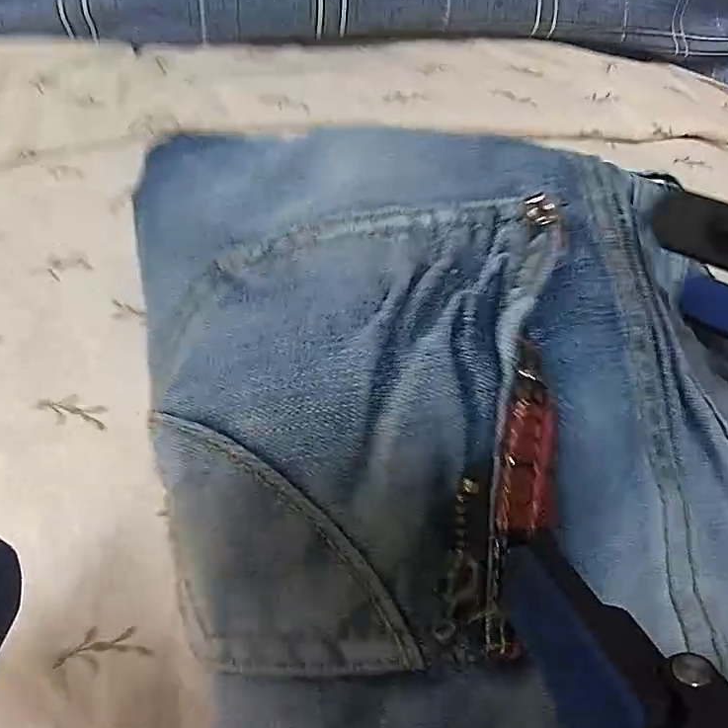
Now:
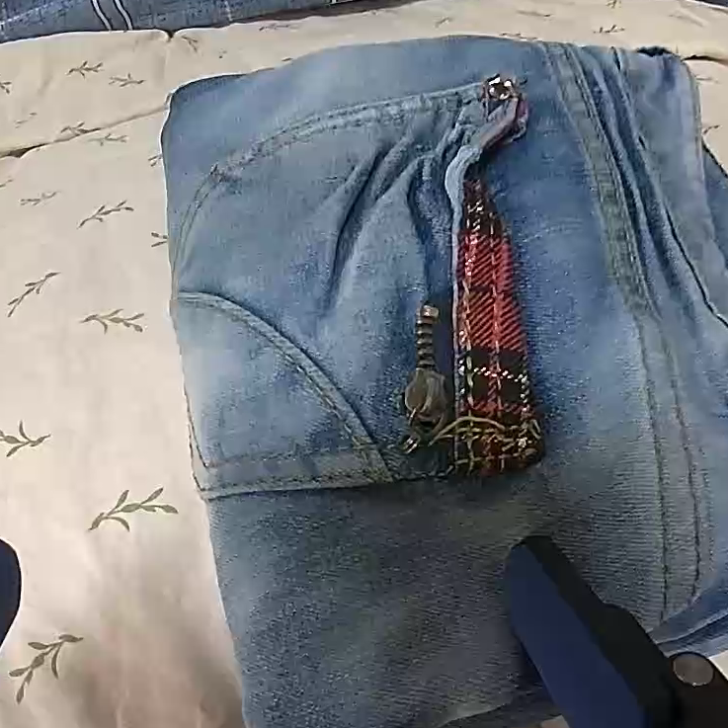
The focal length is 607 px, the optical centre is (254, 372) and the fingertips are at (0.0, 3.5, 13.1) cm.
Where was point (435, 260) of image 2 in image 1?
[476, 424]
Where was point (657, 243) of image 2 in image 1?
[679, 393]
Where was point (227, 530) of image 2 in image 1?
[236, 708]
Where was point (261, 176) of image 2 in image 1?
[274, 284]
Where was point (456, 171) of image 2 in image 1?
[510, 325]
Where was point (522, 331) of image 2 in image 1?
[557, 508]
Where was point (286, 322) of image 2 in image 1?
[313, 484]
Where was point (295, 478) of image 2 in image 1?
[320, 664]
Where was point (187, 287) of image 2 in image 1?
[181, 412]
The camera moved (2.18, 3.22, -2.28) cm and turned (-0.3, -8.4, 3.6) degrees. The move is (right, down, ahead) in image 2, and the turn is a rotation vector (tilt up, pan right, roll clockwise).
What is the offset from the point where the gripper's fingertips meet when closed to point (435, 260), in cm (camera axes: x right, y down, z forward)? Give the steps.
In image 1: (476, 424)
Lens distortion: small
With the camera's turn undone = (476, 424) rotated by (0.3, 8.4, -3.6) degrees = (586, 406)
Shift in x = 586 - 435 = 151 px
Pixels from centre = 586 - 254 = 332 px
Depth = (focal length × move right - pixels from centre × move ahead) / shift = (607 × 2.18 - 332 × (-2.28)) / 151 = (1323.26 - (-756.96)) / 151 = 2080.22 / 151 = 13.8 cm
Right of the camera ≈ 4.3 cm
Down from the camera ≈ -2.7 cm
From the fingertips = (right, down, depth) - fingertips = (4.3, -2.7, 13.8) - (0.0, 3.5, 13.1) = (4.3, -6.2, 0.7) cm
If I closed now, would that point be between the fingertips? no
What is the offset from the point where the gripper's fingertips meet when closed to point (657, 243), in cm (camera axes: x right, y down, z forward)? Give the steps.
In image 1: (679, 393)
Lens distortion: too large to triangulate
Estimated depth ≈ 12.9 cm
Right of the camera ≈ 10.4 cm
Down from the camera ≈ -3.3 cm
From the fingertips = (right, down, depth) - fingertips = (10.4, -3.3, 12.9) - (0.0, 3.5, 13.1) = (10.4, -6.8, -0.2) cm
If I closed now, would that point be between the fingertips? no
